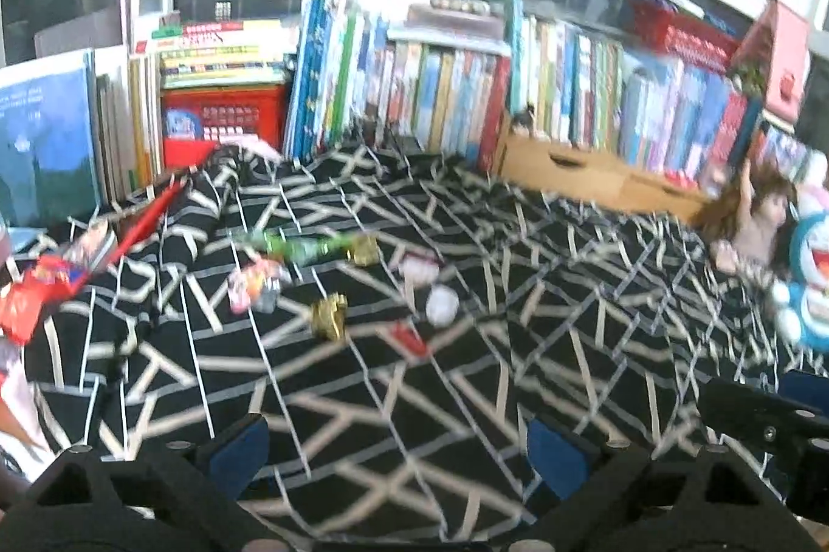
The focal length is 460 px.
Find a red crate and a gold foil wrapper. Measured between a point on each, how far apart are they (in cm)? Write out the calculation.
Red crate: at (679, 35), depth ≈ 61.3 cm
Gold foil wrapper: at (328, 312), depth ≈ 46.9 cm
Difference in the image plane ≈ 78.5 cm
Depth difference = 61.3 − 46.9 = 14.4 cm
Straight-line distance = √(difference in the image plane² + depth difference²) = √(78.5² + 14.4²) = 79.8 cm
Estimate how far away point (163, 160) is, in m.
0.681
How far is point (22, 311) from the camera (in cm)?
31.4
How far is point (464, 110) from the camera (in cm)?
73.9
